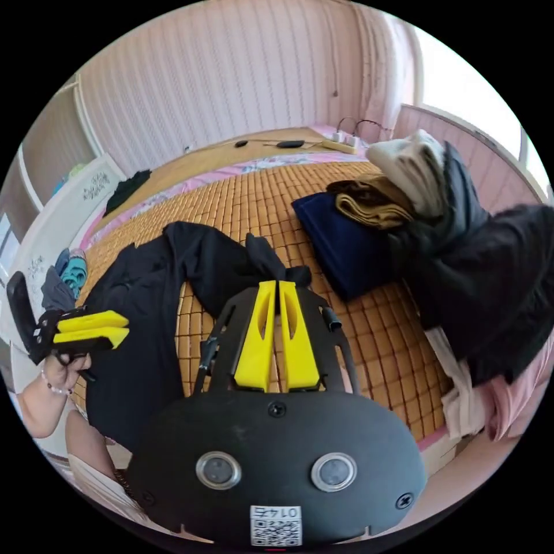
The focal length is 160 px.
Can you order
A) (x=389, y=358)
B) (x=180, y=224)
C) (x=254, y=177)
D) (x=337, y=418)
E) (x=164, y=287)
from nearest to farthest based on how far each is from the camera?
(x=337, y=418)
(x=389, y=358)
(x=164, y=287)
(x=180, y=224)
(x=254, y=177)

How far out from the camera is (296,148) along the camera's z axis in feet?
2.168

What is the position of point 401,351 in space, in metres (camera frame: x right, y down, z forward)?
(0.185, 0.102, 0.187)

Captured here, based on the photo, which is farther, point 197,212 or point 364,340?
point 197,212

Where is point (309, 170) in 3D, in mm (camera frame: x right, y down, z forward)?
(113, -401, 492)

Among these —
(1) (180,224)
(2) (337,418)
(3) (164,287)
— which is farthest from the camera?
(1) (180,224)

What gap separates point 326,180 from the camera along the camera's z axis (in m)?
0.440

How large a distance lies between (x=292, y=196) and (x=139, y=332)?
482mm

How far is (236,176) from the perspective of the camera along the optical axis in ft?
1.772

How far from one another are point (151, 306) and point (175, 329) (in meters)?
0.081

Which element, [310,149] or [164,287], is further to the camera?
[310,149]

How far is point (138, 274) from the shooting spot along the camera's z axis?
0.342 metres

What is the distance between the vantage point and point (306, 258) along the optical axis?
0.970ft

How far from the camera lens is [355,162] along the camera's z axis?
51.2 centimetres

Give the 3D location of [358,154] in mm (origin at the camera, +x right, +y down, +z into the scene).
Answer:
(377, -604, 564)

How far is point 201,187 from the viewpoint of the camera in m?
0.548

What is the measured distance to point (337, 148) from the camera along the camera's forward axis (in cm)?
59.7

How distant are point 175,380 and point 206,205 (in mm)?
480

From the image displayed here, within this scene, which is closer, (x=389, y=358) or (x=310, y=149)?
(x=389, y=358)

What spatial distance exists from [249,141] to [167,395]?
134.0 centimetres

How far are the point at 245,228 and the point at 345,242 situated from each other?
23.3 cm

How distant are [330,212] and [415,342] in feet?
0.864

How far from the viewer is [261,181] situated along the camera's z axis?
488mm
